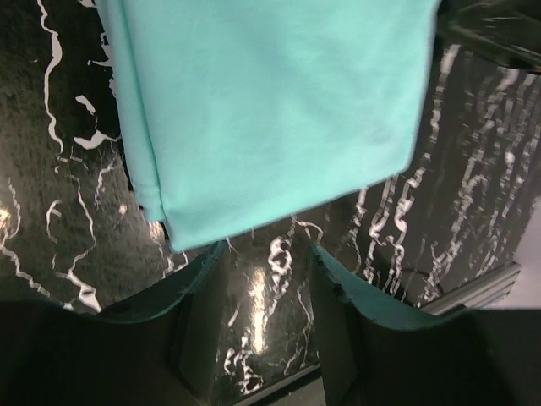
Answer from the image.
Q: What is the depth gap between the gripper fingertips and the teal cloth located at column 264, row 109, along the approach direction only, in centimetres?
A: About 10.3 cm.
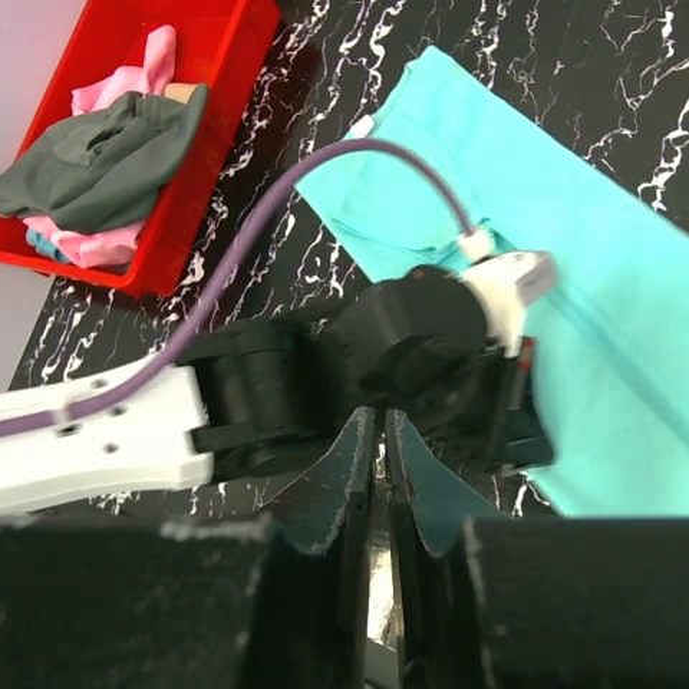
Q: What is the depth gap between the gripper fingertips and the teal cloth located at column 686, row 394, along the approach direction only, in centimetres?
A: About 17.2 cm.
